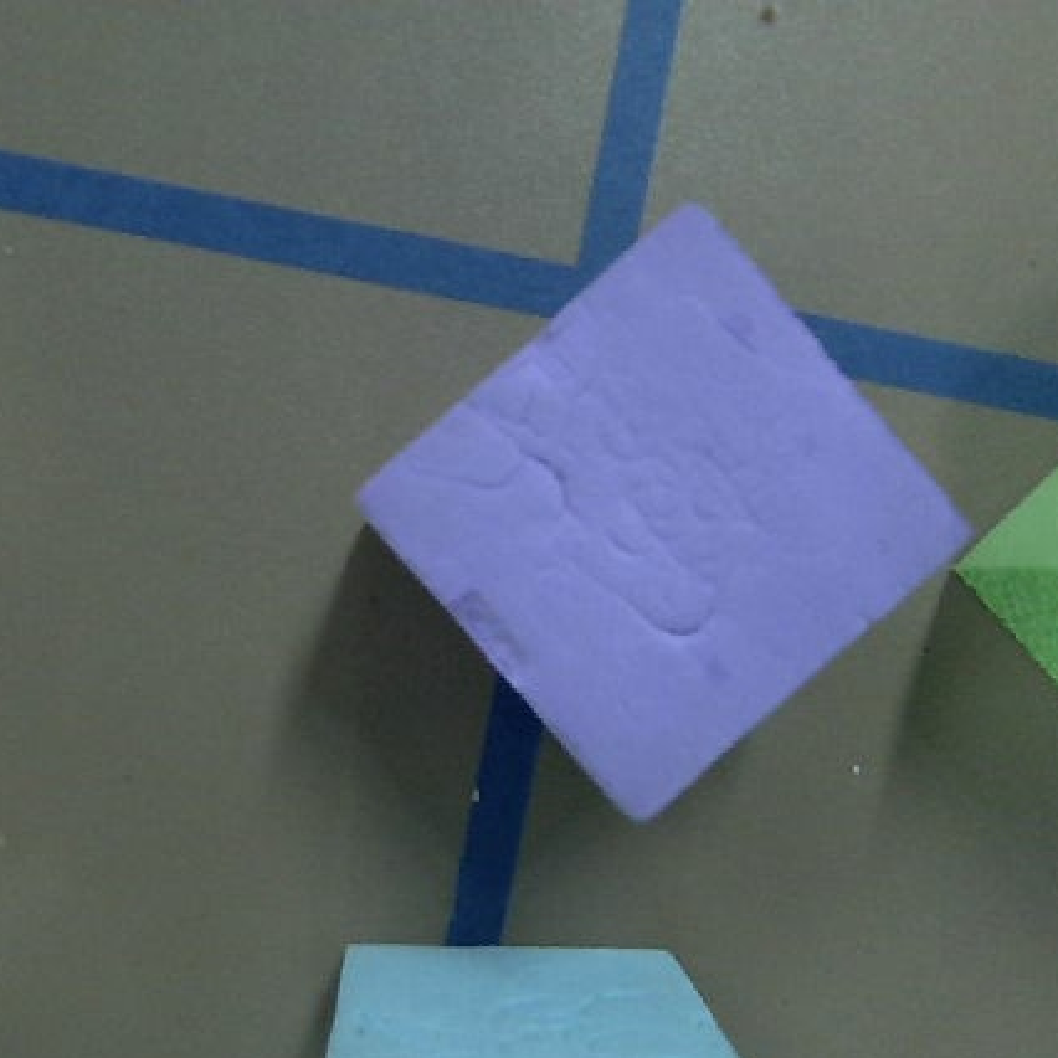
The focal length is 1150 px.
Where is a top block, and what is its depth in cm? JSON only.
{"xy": [666, 510], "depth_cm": 15.1}
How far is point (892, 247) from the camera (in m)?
0.21
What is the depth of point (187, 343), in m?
0.20
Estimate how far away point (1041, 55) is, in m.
0.21
